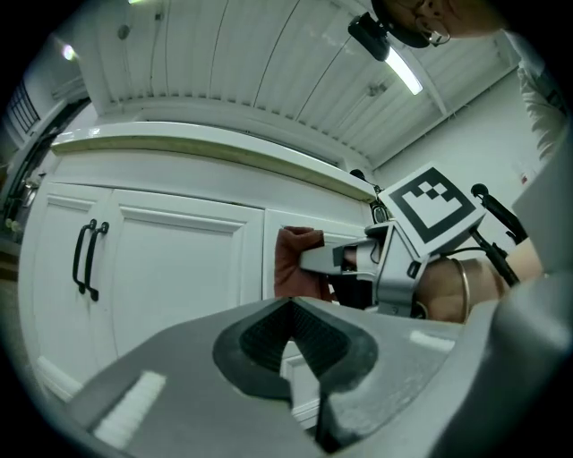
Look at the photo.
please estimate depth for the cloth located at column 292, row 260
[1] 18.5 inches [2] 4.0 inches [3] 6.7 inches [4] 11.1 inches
[3]

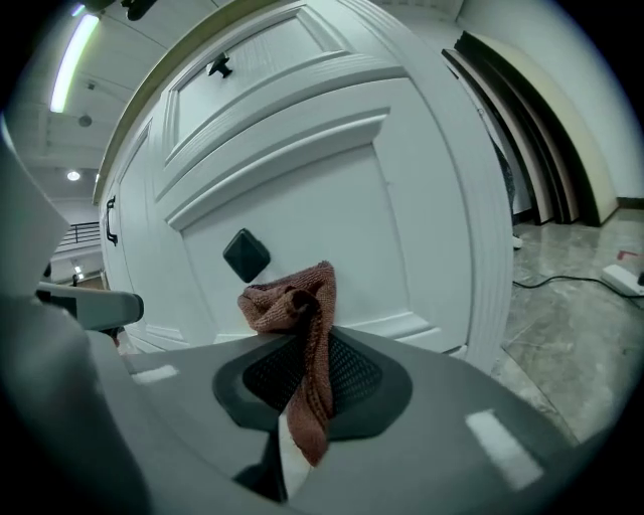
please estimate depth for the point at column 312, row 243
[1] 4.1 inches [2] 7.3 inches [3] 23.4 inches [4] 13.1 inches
[1]

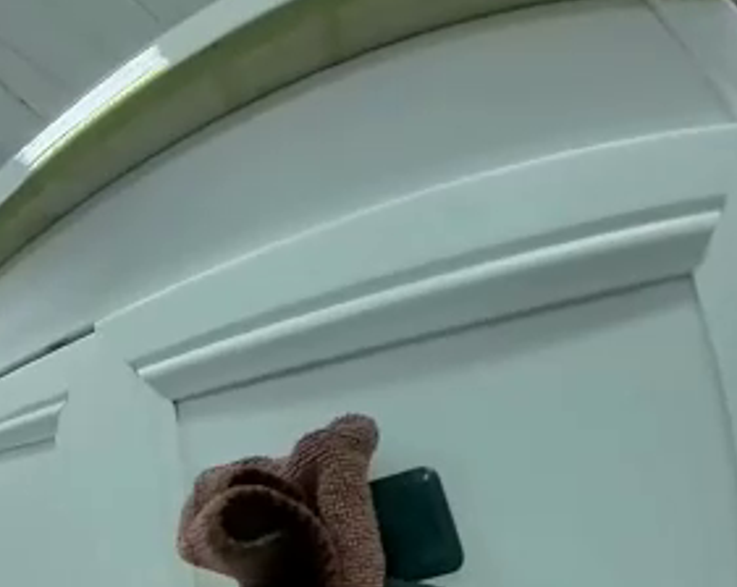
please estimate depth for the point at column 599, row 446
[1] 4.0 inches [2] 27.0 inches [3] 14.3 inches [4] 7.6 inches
[1]

